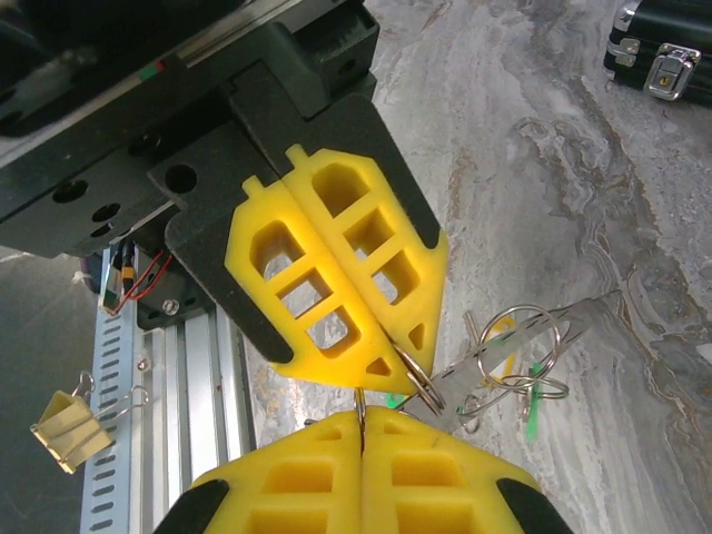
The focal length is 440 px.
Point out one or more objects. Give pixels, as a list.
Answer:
- keyring (506, 348)

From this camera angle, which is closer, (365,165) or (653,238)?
(365,165)

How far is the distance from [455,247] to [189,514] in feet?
0.961

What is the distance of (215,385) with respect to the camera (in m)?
0.331

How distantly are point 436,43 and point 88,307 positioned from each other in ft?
1.397

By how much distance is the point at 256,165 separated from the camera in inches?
3.53

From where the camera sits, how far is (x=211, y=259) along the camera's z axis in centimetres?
8.7

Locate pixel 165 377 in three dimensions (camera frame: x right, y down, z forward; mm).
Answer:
(-153, 88, 344)

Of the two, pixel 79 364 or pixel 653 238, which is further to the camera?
pixel 79 364

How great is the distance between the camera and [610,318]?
0.905 ft

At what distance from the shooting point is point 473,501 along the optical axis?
0.192ft

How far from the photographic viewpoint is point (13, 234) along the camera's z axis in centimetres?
8.2

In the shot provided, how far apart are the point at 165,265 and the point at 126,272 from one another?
5.1 cm

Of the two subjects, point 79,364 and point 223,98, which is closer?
point 223,98

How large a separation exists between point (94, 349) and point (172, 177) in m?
0.357

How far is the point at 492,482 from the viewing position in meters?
0.062

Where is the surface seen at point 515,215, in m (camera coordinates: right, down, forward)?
(0.120, -0.039, 0.328)

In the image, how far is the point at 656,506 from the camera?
0.227 m
